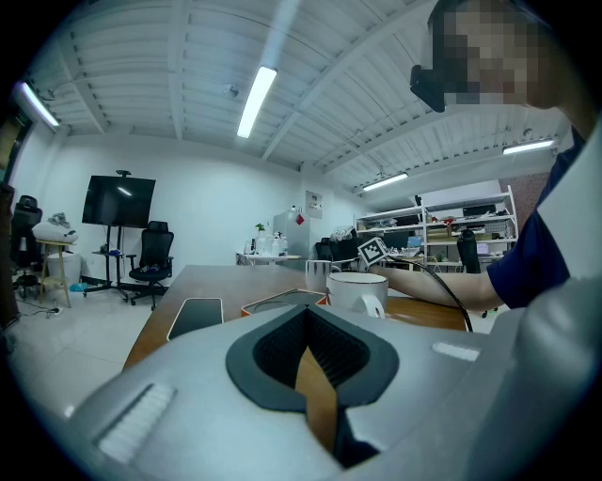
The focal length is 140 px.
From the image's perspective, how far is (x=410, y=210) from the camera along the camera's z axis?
2.81 m

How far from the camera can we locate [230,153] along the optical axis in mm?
2422

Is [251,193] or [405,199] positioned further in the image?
[405,199]

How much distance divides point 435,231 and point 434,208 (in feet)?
1.75

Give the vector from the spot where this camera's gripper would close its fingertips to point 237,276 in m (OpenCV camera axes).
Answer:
(-0.301, 0.121, 0.478)

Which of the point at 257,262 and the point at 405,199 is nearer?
the point at 257,262

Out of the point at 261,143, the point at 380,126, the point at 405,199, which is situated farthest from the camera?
the point at 405,199

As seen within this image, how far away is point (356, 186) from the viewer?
4323 mm

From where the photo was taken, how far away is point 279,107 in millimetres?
1709

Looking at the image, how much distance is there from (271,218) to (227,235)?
0.93 m

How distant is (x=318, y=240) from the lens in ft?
11.06

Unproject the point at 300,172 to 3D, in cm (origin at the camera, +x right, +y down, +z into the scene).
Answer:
(-6.8, -160.7, 329.9)

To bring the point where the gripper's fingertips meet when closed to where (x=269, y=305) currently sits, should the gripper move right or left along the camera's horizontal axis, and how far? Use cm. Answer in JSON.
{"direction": "left", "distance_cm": 7.8}

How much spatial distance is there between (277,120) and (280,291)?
2.69 m

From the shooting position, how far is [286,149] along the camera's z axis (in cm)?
280.4

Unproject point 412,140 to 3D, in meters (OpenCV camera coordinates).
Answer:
(2.107, -1.886, 2.013)

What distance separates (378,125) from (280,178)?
7.231 feet

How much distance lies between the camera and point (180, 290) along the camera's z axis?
31.8 cm

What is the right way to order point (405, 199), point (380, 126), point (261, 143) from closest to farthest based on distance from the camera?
point (380, 126)
point (261, 143)
point (405, 199)

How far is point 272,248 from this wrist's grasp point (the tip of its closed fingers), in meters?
1.57

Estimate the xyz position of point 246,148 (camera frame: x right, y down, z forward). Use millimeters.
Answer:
(-1190, -1881, 2598)

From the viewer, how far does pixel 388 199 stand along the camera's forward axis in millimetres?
4076

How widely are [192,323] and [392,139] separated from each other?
3074 mm

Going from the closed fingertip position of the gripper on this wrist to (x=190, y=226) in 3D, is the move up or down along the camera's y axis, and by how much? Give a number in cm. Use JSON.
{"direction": "up", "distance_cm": 23.6}

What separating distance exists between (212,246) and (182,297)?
2.32m

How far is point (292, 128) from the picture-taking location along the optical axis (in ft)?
7.14

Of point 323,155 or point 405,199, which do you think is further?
point 405,199
